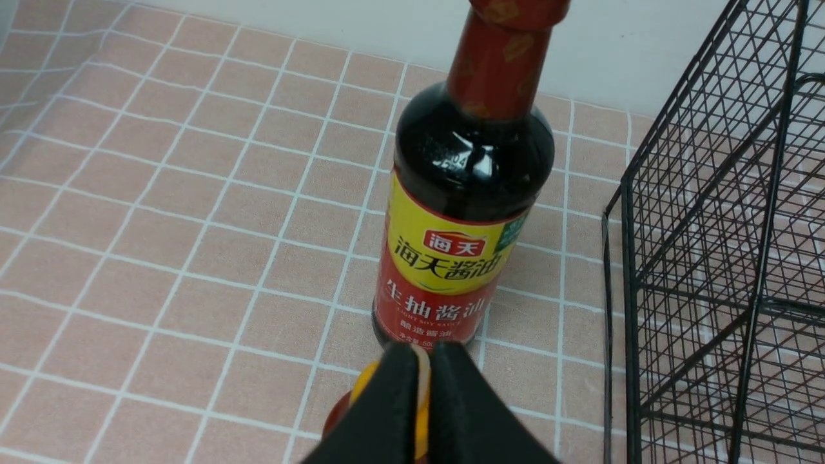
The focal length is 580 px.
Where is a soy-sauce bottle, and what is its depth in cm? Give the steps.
Location: (464, 212)
Opposite edges: (393, 162), (545, 183)
Span in the image = sqrt((545 - 393)^2 + (183 - 162)^2) = 153 px
Real span: about 5.8 cm
Depth = focal length * real span / span in the image = 580 * 5.8 / 153 = 22.0 cm
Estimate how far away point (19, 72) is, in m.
0.431
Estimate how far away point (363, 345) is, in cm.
34.4
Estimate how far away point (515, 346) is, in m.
0.358
